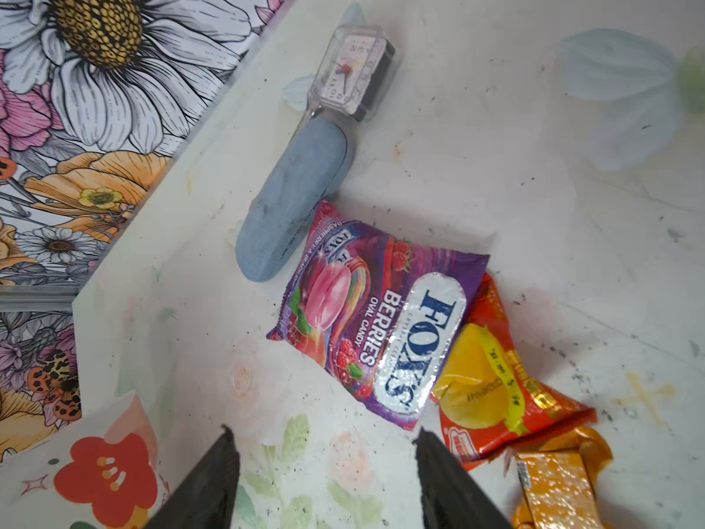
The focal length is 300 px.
What's the as-the-crow-flies distance from the small square clock-like tag at [351, 68] to the grey-blue oblong case at [296, 202] in millimeters? Just the number.
Answer:
110
From the camera, how far is the red-yellow packet at [493, 393] in millimeters? Just the number.
Answer:
177
Estimate the camera's range to the small square clock-like tag at [351, 68]. Measure in millimeters. Just the number.
Answer:
251
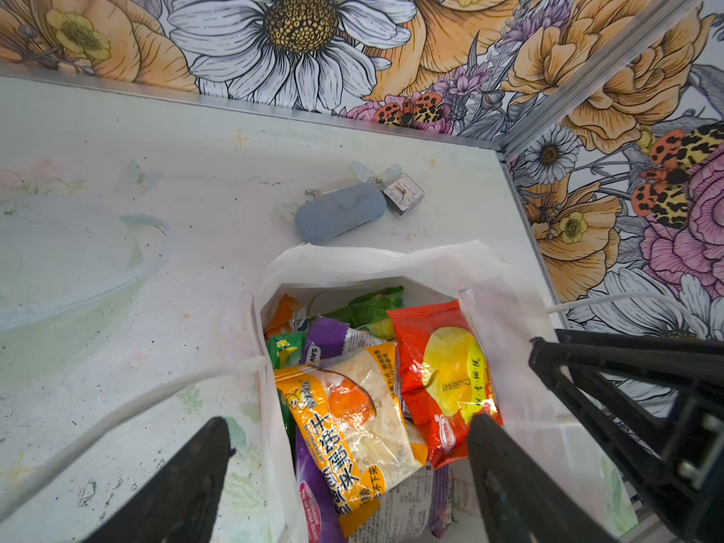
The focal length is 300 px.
What's the as-the-crow-flies distance from point [631, 74] to the orange packet at [351, 413] in millimeters? Just the number.
Answer:
759
From the camera, how far is the orange packet at [351, 413] in millimeters? Just the number.
Answer:
182
Estimate the camera's range to point [631, 74]. Measure in millimeters. Just the number.
Answer:
568
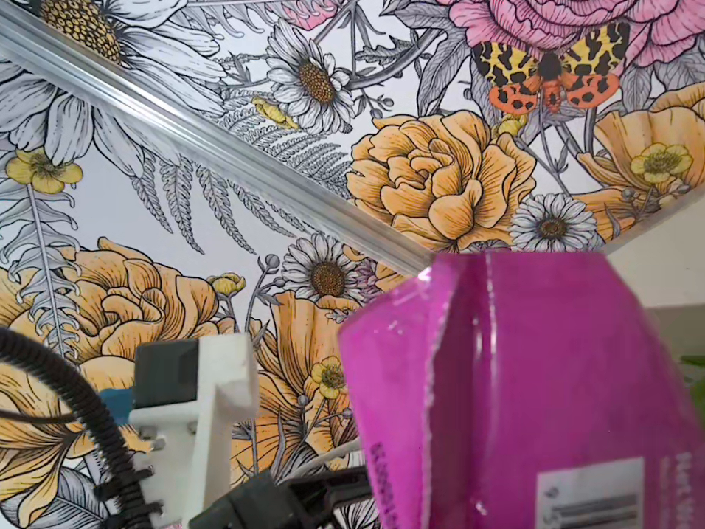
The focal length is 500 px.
What's the as-the-crow-flies distance from point [68, 507] to point [9, 515] in millimeters? Just the number.
Answer:
48
From the camera, how far is point [214, 237] in millimeters? Just the number.
Answer:
731
Estimate the camera's range to point [68, 507]. Measure in millimeters. Just the number.
Answer:
543
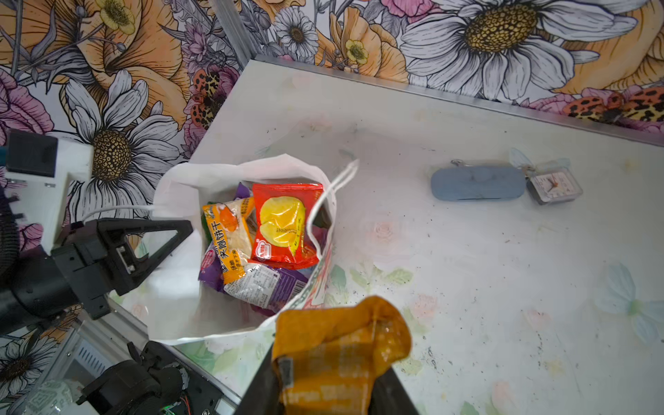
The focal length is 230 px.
What's the as-the-crow-flies distance from the orange packet at [341, 341] to point [596, 238] in millimeters? Just the number.
Answer:
573
From the camera, how far is the grey-blue case at [477, 183] in millimeters? Just the number.
Answer:
429
Estimate the camera's range to point [118, 377]. Measure in millimeters. Just the number.
Answer:
349
